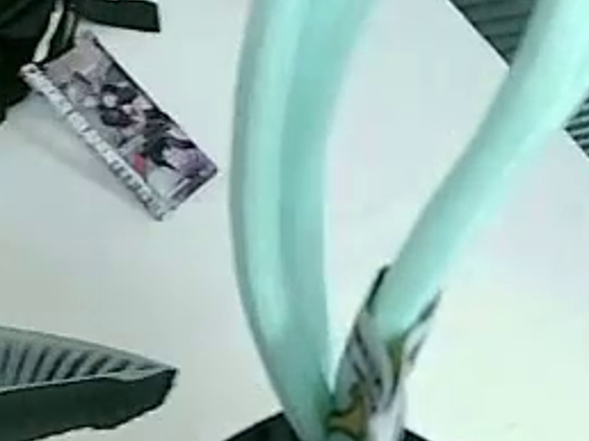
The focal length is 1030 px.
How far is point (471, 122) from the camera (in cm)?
61.0
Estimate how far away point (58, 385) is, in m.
0.213
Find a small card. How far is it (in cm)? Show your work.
Pixel: (101, 103)
Edge pixels: (58, 58), (189, 195)
Size in the image = sqrt((189 - 58)**2 + (195 - 58)**2) = 190 px
Real size ~ 9.4 cm
Depth = focal length * real size / size in the image = 1030 * 9.4 / 190 = 51.0 cm
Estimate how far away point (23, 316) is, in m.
0.462
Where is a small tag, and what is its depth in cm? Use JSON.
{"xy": [366, 419], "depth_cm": 11.9}
